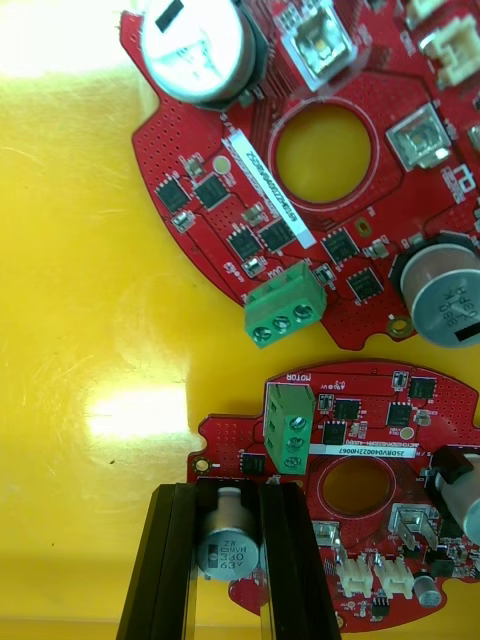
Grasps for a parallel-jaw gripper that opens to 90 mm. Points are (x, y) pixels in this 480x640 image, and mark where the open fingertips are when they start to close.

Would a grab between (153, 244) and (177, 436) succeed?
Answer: No

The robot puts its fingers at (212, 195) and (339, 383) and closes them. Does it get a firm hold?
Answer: Yes

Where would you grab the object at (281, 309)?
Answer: [[245, 239], [321, 346]]

